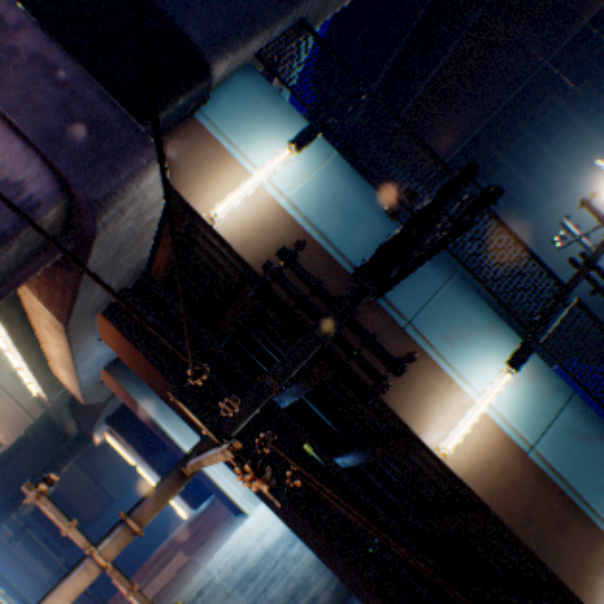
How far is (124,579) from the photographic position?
5110mm

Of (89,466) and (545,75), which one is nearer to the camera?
(545,75)

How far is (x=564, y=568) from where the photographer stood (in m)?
9.52

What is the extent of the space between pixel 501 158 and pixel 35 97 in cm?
2163

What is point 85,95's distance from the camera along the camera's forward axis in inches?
341

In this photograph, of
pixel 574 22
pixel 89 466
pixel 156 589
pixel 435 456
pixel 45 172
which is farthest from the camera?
pixel 89 466

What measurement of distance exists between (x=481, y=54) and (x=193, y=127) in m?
15.8

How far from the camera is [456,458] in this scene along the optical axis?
31.3ft

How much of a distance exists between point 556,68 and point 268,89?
15976mm

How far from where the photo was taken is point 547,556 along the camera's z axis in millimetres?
9491

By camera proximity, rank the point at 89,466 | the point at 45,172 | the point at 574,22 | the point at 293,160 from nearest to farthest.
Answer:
the point at 45,172 < the point at 293,160 < the point at 574,22 < the point at 89,466

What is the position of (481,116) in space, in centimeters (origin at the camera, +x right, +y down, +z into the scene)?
(650, -670, 2419)

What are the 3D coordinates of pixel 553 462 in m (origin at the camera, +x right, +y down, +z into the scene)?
(3.96, 2.61, 9.99)

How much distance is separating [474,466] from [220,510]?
1423cm

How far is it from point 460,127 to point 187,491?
751 inches

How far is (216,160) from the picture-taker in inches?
390

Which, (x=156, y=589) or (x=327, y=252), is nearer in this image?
(x=327, y=252)

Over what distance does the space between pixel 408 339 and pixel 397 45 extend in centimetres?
1651

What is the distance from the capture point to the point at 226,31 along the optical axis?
9852 mm

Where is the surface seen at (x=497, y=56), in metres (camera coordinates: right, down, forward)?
(6.42, -8.09, 22.26)

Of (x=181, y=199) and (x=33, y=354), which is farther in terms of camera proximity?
(x=33, y=354)

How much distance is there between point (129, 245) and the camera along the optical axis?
10.2 m

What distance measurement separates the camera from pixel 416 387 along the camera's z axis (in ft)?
31.9
